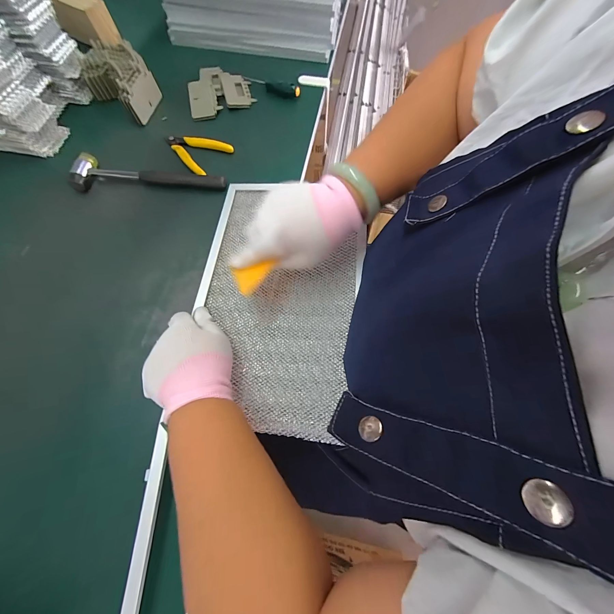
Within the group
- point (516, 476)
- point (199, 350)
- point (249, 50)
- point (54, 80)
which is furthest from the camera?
point (249, 50)

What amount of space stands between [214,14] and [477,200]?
26.23 inches

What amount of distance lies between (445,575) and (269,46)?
2.596ft

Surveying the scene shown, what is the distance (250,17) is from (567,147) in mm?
647

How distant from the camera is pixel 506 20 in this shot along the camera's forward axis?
0.20 meters

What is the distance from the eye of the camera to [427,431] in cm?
13.5

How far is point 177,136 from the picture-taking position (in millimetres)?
462

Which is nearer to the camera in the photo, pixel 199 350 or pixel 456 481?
pixel 456 481

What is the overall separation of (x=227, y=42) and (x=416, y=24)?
2.152ft

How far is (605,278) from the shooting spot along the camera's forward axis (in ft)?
0.39

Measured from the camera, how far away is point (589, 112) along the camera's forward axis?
13.8 cm

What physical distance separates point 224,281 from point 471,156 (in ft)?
0.97

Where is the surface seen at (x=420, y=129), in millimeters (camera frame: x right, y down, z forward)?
(117, -183, 269)

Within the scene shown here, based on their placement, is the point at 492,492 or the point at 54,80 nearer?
the point at 492,492

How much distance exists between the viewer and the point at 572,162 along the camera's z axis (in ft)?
0.46

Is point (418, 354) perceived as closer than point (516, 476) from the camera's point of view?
No

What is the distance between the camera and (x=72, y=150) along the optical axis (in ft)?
1.49

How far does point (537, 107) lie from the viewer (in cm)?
17.0

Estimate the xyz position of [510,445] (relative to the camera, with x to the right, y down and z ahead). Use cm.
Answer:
(8.8, 6.0, 11.2)

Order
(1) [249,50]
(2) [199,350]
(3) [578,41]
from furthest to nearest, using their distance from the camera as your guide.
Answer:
(1) [249,50], (2) [199,350], (3) [578,41]

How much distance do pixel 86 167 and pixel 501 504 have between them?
61.2cm

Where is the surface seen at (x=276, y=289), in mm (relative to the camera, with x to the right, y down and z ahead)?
(-41, -23, 348)

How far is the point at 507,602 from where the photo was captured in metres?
0.10
